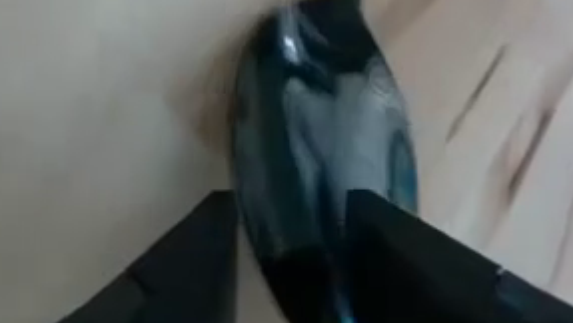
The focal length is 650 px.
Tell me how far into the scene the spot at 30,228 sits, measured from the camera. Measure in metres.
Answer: ~0.10 m
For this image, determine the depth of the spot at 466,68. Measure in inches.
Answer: ~6 in
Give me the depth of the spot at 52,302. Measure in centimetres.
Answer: ~10 cm
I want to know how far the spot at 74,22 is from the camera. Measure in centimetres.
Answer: ~10 cm
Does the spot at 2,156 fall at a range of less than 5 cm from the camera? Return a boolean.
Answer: false
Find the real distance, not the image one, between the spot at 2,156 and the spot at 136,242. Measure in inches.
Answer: ~1 in
